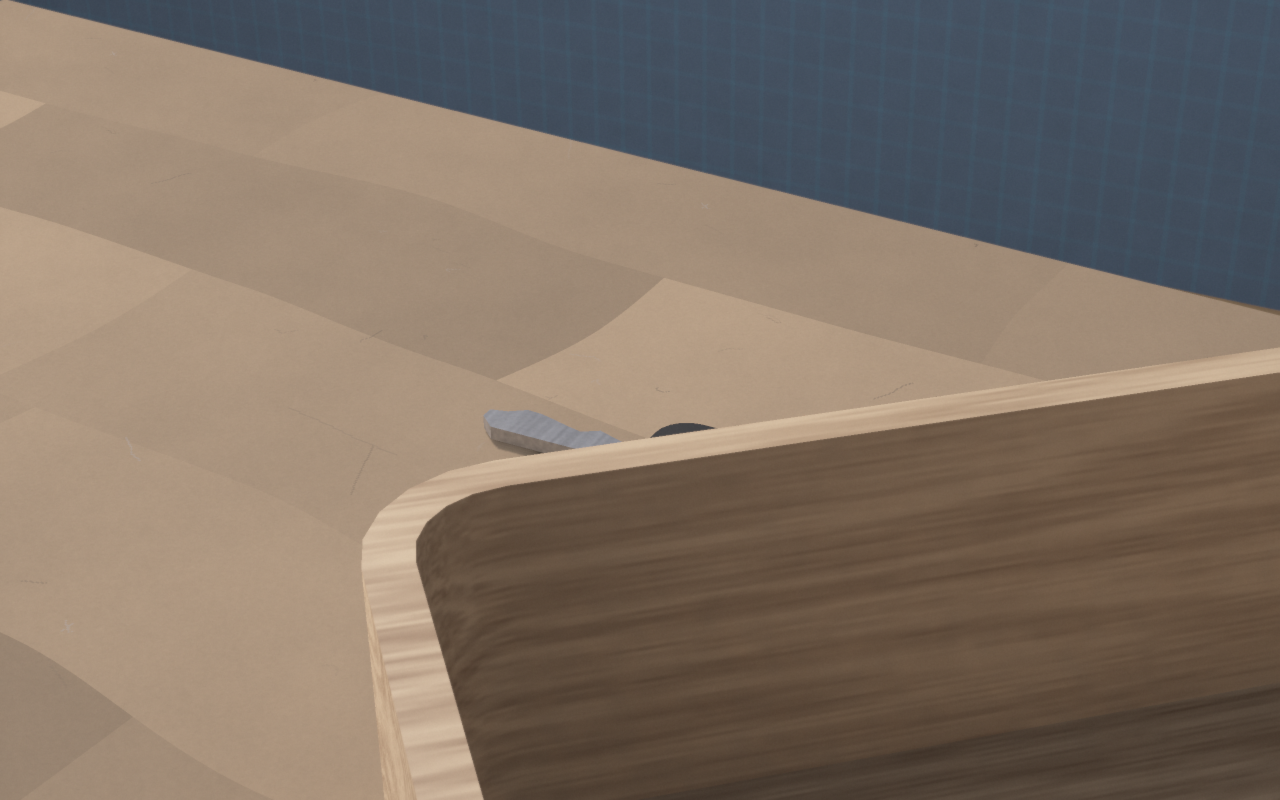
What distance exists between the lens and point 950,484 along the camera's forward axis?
0.783ft

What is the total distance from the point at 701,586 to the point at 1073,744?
58 mm

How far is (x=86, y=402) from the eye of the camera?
1.134ft

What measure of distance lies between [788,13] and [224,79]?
7.061ft

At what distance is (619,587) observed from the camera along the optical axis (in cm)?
23.4

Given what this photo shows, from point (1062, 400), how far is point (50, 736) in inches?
5.49

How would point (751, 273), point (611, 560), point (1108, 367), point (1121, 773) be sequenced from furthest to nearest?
point (751, 273), point (1108, 367), point (1121, 773), point (611, 560)

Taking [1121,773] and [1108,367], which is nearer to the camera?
[1121,773]

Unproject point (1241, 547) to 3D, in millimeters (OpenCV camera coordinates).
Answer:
(77, 19, 255)

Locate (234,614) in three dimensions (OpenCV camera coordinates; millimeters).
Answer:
(-59, 31, 291)

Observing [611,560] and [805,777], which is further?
[805,777]

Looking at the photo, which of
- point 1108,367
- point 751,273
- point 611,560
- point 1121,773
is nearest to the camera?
point 611,560

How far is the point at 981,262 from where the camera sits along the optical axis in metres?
0.388

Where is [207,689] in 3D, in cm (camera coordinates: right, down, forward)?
(-6.0, 4.0, 27.6)

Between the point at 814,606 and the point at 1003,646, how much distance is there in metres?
0.028

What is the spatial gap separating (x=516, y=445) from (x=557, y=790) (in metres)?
0.094

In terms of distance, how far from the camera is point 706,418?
338 millimetres

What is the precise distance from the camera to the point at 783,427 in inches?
9.18

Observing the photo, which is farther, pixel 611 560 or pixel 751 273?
pixel 751 273

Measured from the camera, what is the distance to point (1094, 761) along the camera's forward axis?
0.838 feet

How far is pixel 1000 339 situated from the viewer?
1.184ft

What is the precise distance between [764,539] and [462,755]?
63mm

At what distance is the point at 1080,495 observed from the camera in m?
0.245
